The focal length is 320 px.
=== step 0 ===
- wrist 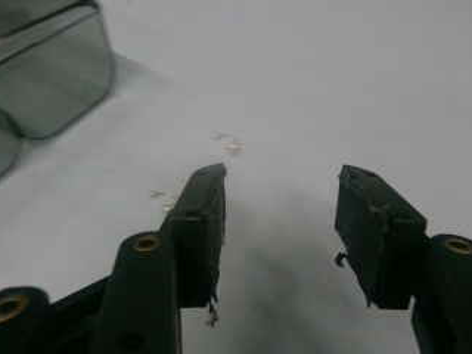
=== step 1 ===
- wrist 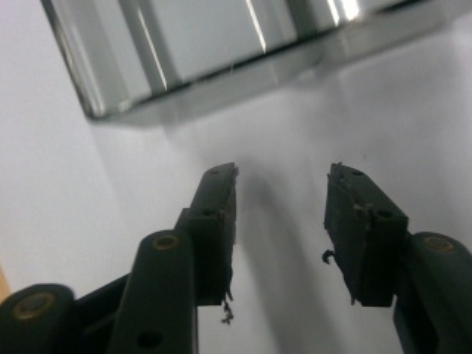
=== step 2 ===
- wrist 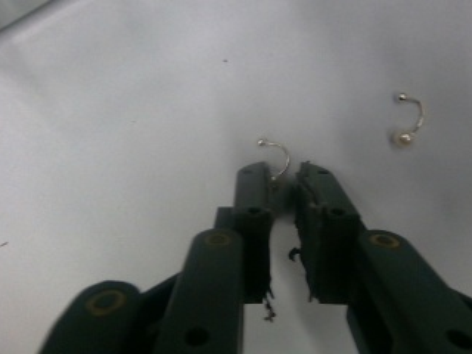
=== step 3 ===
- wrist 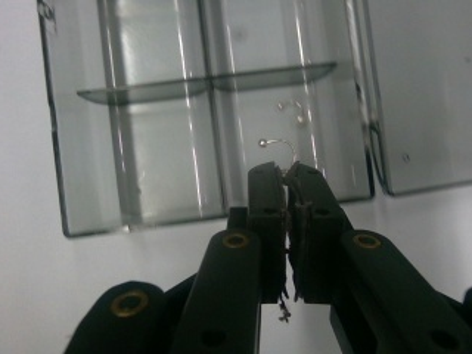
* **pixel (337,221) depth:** 0.075 m
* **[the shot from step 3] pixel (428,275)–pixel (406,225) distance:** 0.030 m
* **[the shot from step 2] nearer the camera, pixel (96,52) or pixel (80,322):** Pixel (80,322)
